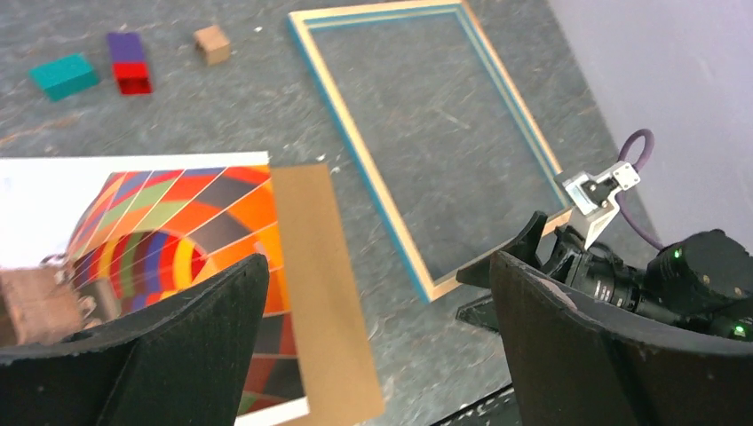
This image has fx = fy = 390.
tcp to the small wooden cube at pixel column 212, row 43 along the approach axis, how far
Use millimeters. Along the gripper's pointing direction, the small wooden cube at pixel column 212, row 43 lies ahead of the fingertips by 369 millimetres.
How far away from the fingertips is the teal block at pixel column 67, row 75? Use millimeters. The teal block at pixel column 67, row 75 sits 436 millimetres from the gripper's fingertips.
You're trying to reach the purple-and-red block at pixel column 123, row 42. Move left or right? Aligning the TCP with the purple-and-red block at pixel column 123, row 42 requires a shift to the left.
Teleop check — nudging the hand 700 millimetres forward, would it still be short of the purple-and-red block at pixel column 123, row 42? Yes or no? No.
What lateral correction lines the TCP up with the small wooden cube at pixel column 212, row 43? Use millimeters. The left/right gap between the gripper fingers and the small wooden cube at pixel column 212, row 43 measures 199 millimetres to the left.
